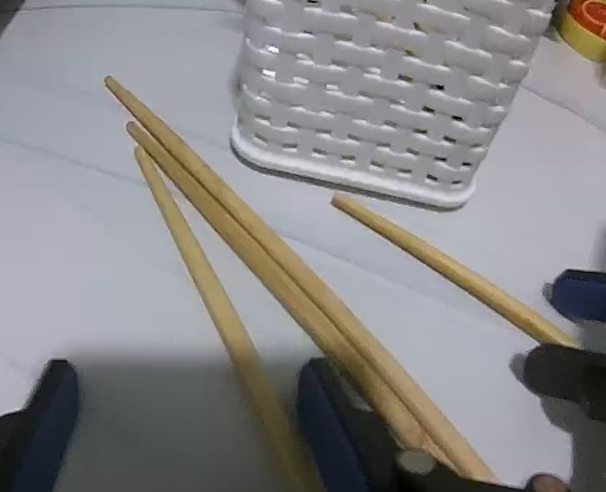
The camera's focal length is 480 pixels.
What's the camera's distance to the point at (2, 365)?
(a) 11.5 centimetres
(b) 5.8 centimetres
a
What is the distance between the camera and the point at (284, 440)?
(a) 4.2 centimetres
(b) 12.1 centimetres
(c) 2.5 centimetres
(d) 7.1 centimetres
b
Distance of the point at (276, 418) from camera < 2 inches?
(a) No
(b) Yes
a
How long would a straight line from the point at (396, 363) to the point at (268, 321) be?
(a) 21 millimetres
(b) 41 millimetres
b
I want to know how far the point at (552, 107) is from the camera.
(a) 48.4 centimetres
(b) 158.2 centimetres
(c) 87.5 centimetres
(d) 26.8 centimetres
d
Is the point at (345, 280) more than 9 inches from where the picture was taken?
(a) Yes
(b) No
b
